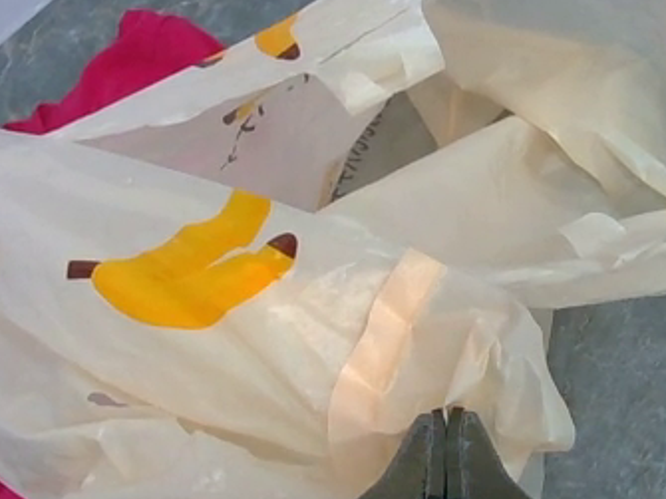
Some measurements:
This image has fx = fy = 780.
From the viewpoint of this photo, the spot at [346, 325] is 6.3 in away.
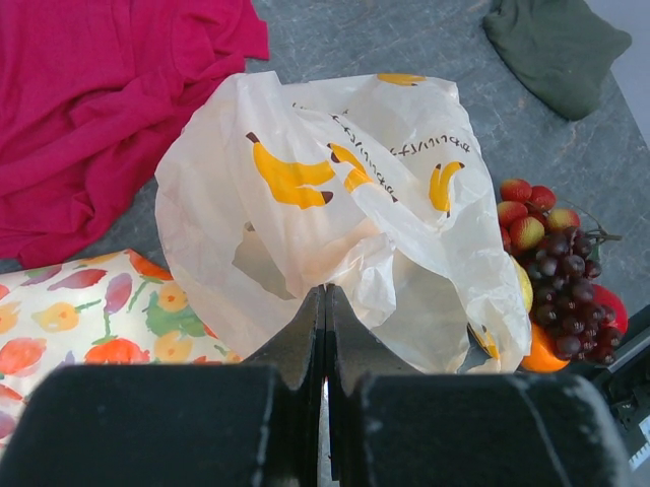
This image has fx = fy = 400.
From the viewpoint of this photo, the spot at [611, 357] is 17.3 in away.
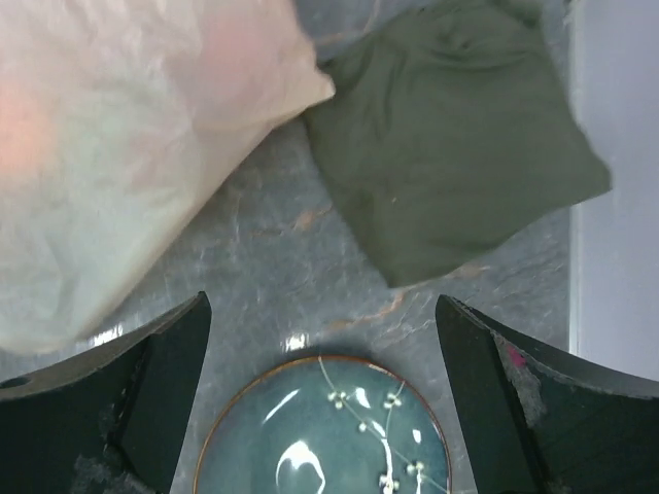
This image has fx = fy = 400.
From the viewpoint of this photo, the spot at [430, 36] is 14.2 in away.
